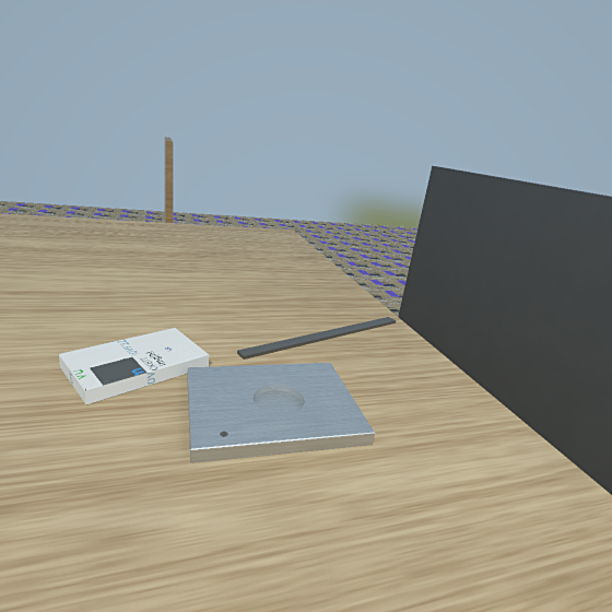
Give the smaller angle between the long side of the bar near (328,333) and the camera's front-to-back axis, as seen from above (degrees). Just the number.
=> 50
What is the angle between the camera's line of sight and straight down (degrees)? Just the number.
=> 68
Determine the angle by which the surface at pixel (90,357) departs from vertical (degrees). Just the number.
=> 90
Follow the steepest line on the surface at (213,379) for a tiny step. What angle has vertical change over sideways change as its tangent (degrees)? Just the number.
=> 0
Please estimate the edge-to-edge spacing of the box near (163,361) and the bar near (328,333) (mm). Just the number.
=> 32
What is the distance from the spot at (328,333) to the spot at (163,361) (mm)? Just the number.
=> 170
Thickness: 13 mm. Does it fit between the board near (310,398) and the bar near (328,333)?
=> yes
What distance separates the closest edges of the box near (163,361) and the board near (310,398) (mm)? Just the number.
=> 6
